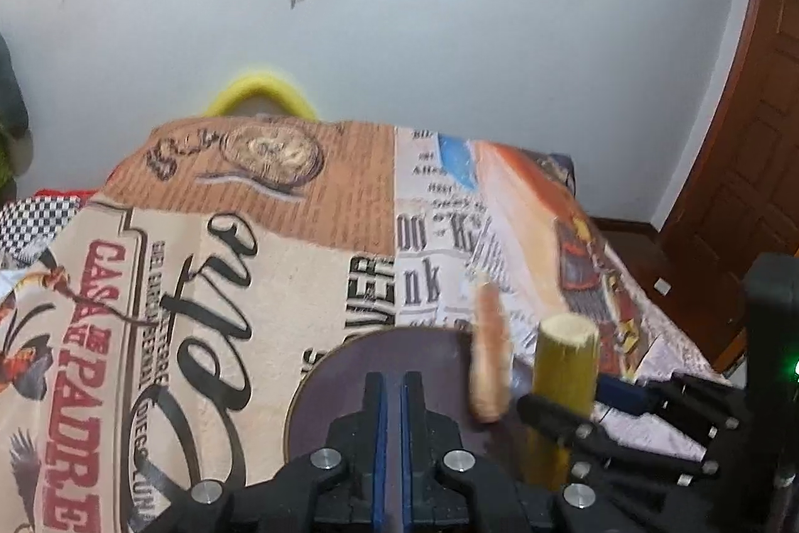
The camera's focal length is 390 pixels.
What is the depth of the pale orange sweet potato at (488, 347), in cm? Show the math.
Real size ≈ 2.7 cm
Endpoints: (471, 347), (511, 348)
Apparent size = √((511 - 471)² + (348 - 347)²) = 40 px
Distance from the camera = focal length × real size / apparent size = 390 × 2.7 / 40 = 26.3 cm
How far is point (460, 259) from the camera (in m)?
0.379
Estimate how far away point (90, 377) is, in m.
0.192
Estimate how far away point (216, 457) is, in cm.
18.9
